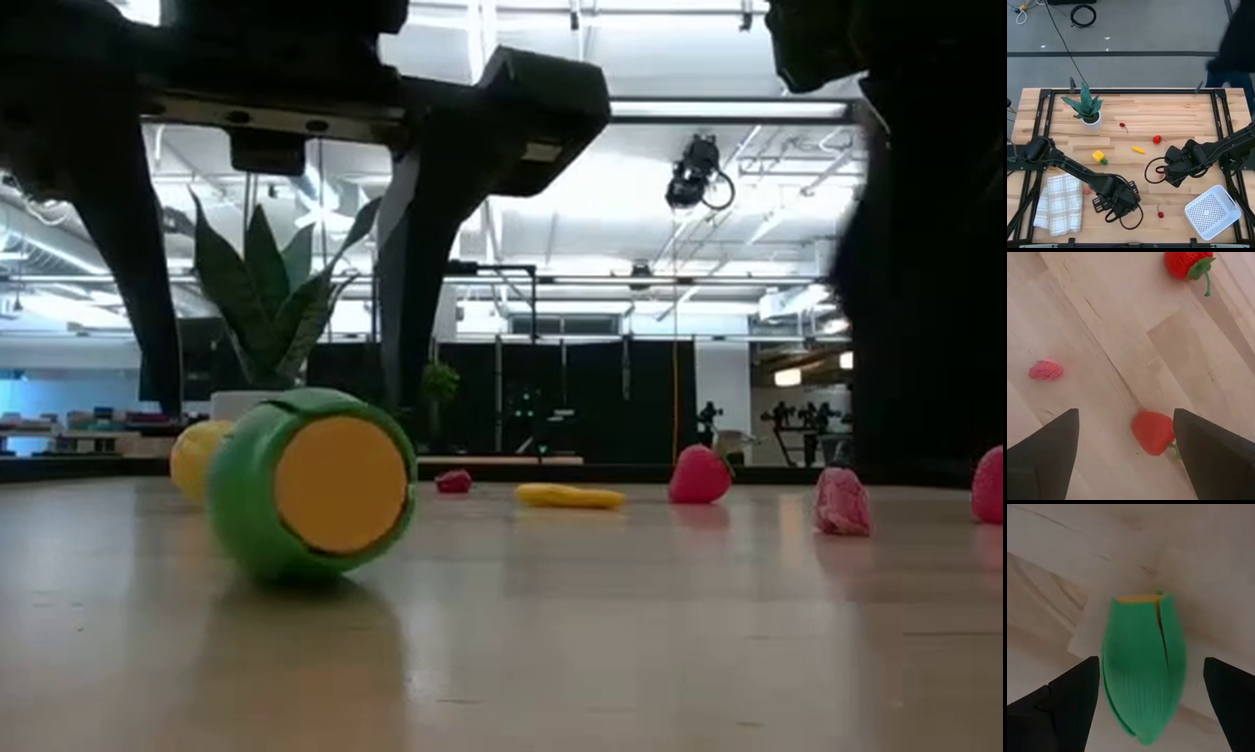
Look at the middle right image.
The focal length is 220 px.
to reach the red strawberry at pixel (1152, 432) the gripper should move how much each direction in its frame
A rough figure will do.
31 mm right; 67 mm down; 83 mm forward.
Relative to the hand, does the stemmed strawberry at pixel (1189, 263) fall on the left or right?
Right.
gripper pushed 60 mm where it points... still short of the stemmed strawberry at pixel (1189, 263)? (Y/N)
Y.
